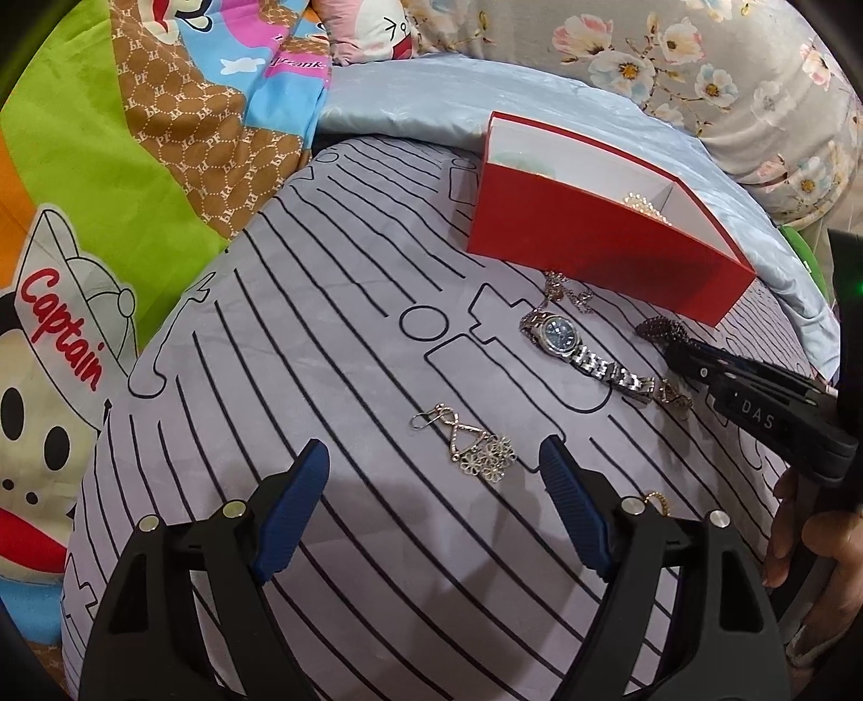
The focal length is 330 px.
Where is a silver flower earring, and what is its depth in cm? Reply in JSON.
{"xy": [475, 445], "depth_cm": 13.8}
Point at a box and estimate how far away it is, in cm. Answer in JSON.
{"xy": [604, 254], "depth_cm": 19.0}
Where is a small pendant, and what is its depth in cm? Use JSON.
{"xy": [672, 394], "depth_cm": 16.5}
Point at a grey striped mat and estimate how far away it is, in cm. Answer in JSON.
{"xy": [324, 335], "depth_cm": 16.0}
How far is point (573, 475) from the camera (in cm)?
8.8
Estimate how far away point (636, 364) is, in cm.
17.5
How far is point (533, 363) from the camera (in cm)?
16.8
